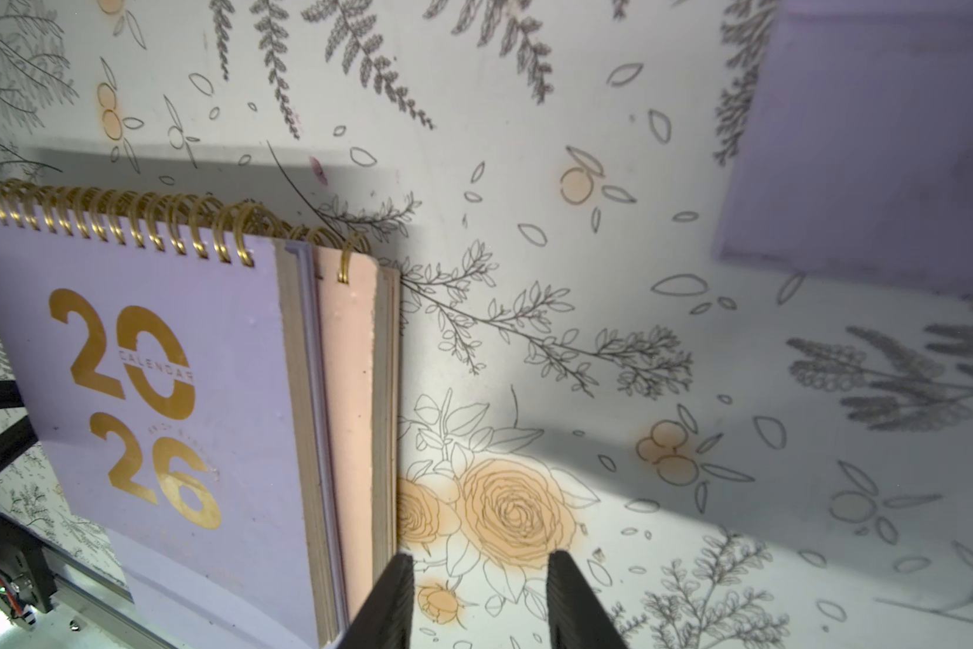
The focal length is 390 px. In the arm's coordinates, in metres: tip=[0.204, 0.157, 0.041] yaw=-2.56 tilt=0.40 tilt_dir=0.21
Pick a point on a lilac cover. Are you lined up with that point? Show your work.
Lilac cover: pixel (881, 179)
Going straight down, the gripper lands at: (514, 490)
Gap right in the picture ~ 0.067 m
Gap up in the picture ~ 0.083 m
Picture right, in the arm's axes = (cos(yaw), sin(yaw)) = (cos(-2.56), sin(-2.56)) = (-0.836, -0.549)
Picture up, in the arm's axes = (-sin(yaw), cos(yaw)) = (0.549, -0.836)
Move = gap right * picture right + gap up * picture up = 0.067 * (-0.836, -0.549) + 0.083 * (0.549, -0.836) = (-0.010, -0.106) m
Goal = tip + move = (0.204, 0.157) + (-0.010, -0.106) = (0.194, 0.051) m
Length of the move = sqrt((-0.010)**2 + (-0.106)**2) = 0.106 m
Lined up (within 0.02 m)? 0.106 >= 0.02, so no
